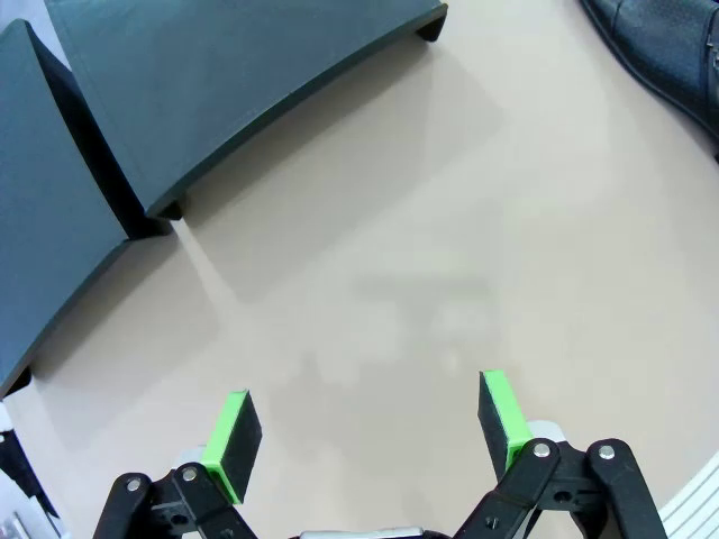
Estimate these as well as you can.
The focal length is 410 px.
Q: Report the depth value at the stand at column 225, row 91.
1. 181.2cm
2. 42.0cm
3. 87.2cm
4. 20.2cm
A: 4.
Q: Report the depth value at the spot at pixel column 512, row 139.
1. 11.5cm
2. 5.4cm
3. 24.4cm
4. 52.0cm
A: 3.
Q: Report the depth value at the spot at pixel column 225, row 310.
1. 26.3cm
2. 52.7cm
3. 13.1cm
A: 1.
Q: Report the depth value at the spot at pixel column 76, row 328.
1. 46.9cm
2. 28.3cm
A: 2.
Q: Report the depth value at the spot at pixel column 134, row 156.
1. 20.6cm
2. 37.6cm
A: 1.
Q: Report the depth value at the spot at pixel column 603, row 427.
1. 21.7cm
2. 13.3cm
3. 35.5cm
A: 1.
